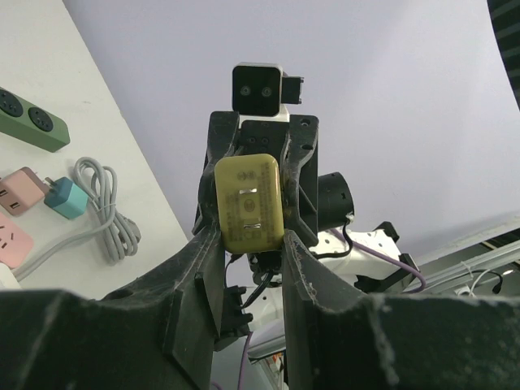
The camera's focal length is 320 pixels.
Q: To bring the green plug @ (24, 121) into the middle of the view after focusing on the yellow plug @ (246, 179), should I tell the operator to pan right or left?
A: Left
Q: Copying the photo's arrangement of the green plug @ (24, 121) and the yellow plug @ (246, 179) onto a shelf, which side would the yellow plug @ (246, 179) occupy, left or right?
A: Right
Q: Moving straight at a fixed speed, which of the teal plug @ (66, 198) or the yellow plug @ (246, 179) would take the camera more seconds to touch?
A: The teal plug
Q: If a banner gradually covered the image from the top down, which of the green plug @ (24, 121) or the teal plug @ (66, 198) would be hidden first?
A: The green plug
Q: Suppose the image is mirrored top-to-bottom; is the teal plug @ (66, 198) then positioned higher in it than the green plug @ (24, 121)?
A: Yes
